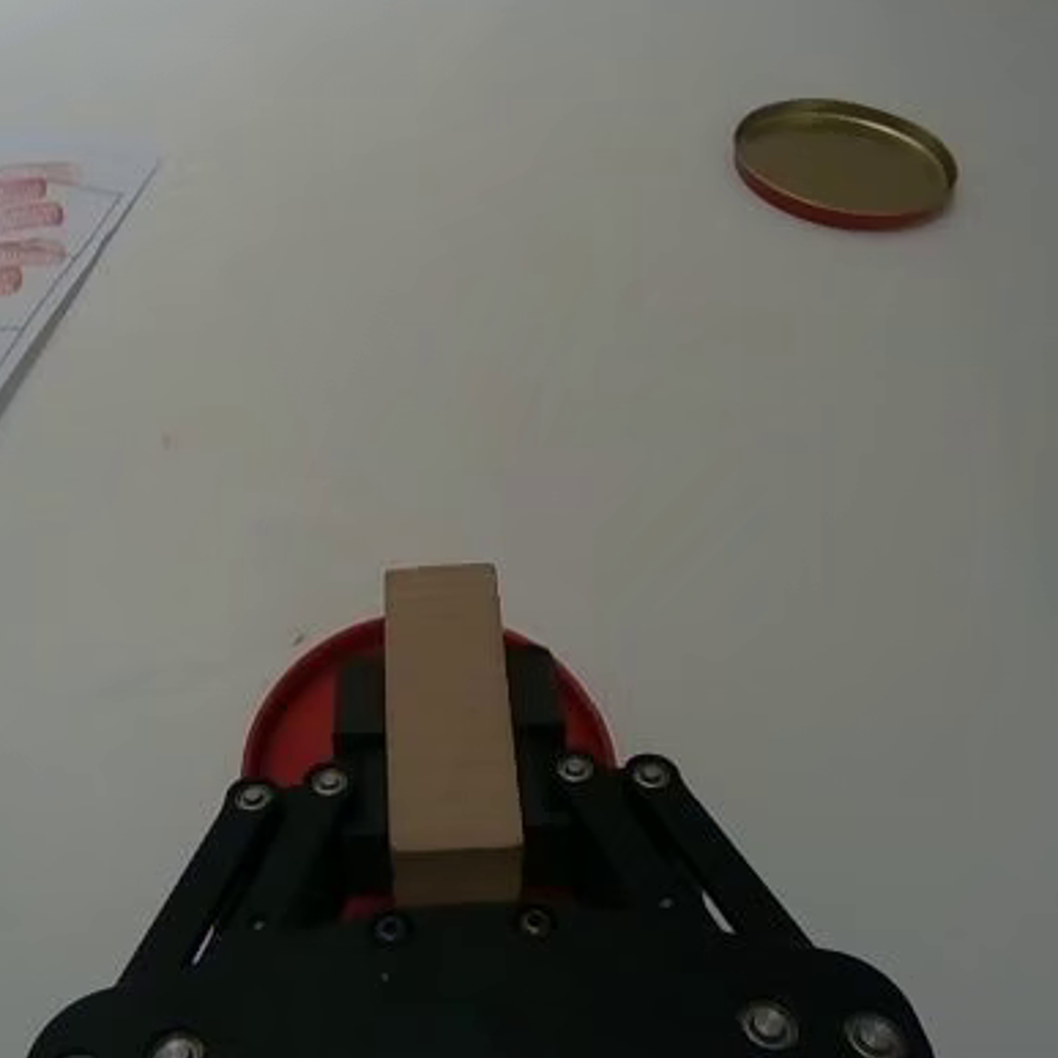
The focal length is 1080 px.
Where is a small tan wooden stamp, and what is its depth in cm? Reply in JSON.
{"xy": [449, 665], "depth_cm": 15.8}
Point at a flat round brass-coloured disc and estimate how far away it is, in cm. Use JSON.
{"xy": [846, 159], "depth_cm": 32.4}
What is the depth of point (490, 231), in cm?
30.2
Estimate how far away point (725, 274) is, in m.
0.290
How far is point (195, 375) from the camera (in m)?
0.260
